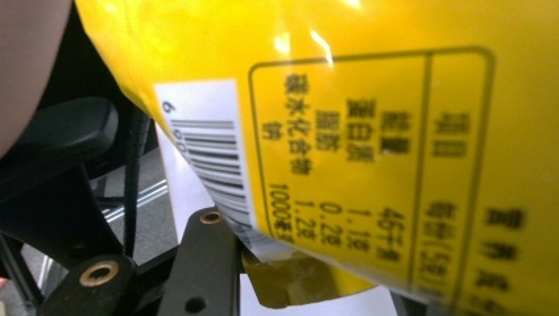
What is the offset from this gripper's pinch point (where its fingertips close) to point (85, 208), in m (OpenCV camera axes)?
(-0.194, 0.042, 0.159)

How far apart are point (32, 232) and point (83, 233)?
0.04m

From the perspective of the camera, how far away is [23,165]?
21.4cm

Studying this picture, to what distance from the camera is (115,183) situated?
1.35 meters

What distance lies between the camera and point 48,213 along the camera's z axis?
260 millimetres

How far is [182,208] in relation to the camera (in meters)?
0.24

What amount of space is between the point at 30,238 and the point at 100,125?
13.6 cm

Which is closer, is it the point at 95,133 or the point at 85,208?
the point at 95,133

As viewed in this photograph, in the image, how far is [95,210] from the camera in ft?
0.91

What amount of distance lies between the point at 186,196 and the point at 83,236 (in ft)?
0.44

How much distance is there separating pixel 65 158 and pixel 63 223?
0.289ft

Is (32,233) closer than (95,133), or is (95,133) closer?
(95,133)

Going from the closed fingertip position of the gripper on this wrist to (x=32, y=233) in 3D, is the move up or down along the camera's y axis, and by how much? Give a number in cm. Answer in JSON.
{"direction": "down", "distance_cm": 6.4}

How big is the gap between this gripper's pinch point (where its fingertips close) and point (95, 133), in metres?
0.20

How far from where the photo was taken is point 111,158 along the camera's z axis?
50.96 inches

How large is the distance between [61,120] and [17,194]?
0.07 metres

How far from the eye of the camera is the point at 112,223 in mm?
1221

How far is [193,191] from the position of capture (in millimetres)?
253

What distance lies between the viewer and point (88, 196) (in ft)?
0.88

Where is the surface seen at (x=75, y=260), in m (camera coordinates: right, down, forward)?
(-0.218, 0.110, 0.304)

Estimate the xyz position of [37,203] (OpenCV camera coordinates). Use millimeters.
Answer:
(-212, 40, 250)

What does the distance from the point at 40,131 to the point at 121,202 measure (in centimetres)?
114.0

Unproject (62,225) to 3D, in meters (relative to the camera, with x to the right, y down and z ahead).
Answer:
(-0.208, 0.066, 0.274)
